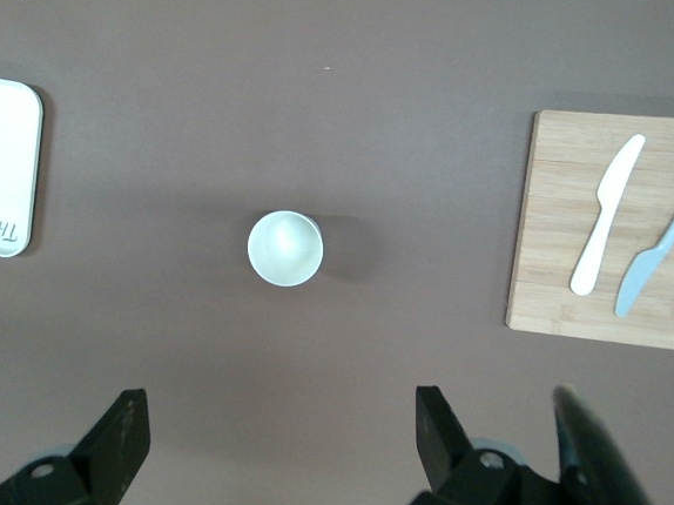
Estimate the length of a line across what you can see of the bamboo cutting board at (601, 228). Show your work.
Real size ≈ 23.6 cm
Edge pixels: (595, 338), (609, 115)
Size in pixels = √((609 − 595)² + (338 − 115)²) = 223 px
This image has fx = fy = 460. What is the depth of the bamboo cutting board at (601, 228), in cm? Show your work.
Distance from the camera = focal length × real size / size in pixels = 460 × 23.6 / 223 = 48.7 cm
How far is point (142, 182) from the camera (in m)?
0.55
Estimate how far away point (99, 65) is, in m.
0.54
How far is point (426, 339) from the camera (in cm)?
52.3
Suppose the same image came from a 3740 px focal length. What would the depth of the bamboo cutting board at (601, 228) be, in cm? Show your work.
Distance from the camera = focal length × real size / size in pixels = 3740 × 23.6 / 223 = 395.8 cm
